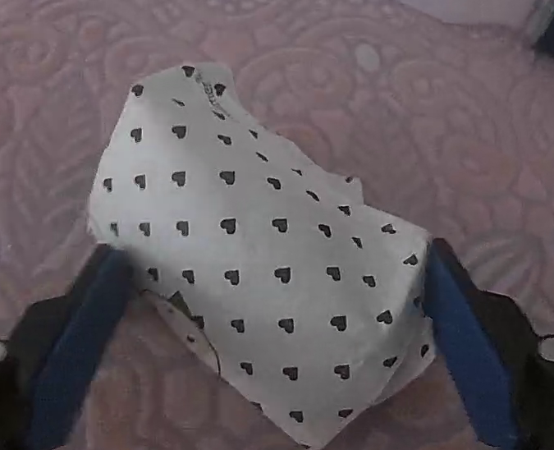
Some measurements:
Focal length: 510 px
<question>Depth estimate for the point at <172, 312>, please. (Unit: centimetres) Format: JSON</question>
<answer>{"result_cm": 11.6}</answer>
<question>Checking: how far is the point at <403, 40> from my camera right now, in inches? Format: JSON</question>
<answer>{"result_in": 7.0}</answer>
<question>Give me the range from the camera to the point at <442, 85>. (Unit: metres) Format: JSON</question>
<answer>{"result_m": 0.169}</answer>
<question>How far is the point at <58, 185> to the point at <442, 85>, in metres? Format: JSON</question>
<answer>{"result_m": 0.132}</answer>
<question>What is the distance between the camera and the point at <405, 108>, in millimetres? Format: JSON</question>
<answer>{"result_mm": 162}</answer>
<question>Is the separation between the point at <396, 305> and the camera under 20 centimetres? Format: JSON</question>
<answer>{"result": true}</answer>
